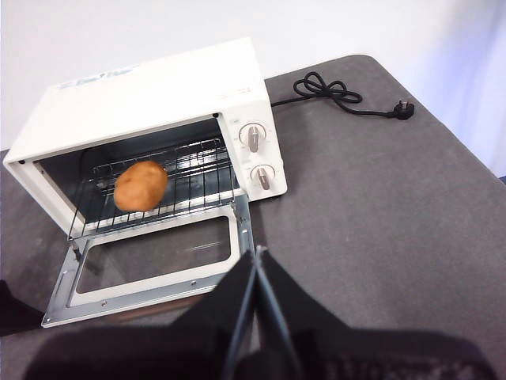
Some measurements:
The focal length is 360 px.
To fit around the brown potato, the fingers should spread 6.8 cm.
